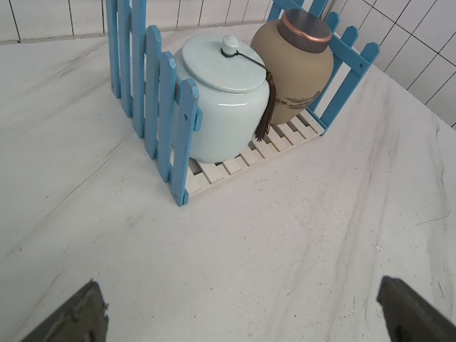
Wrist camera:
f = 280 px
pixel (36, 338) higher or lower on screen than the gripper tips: lower
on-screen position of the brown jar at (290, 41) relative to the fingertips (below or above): above
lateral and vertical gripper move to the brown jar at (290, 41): right by 7 cm, up by 3 cm
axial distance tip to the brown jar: 30 cm
